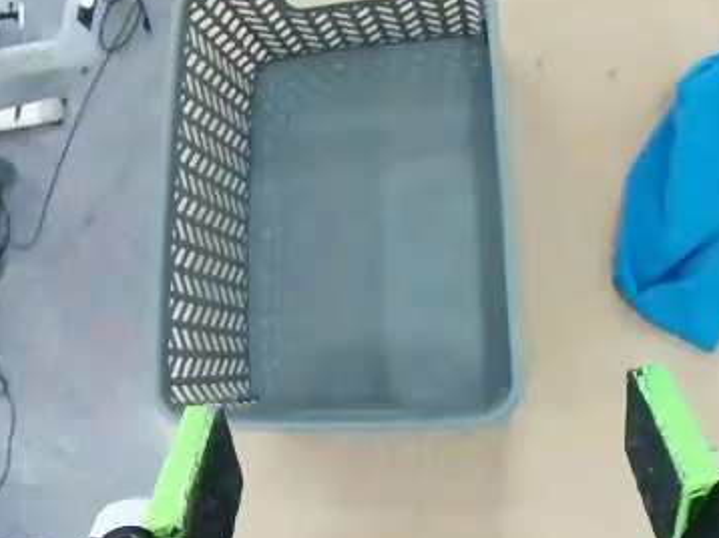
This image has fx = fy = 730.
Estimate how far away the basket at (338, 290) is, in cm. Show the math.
Actual span ~ 24.1 cm
Edges: (166, 199), (503, 180)
Apparent span = sqrt((503 - 166)**2 + (199 - 180)**2) = 338 px
Distance from the camera = focal length * actual span / apparent span = 730 * 24.1 / 338 = 52.1 cm
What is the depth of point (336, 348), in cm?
52.3
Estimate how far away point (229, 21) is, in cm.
52.7
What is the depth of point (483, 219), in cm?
53.0
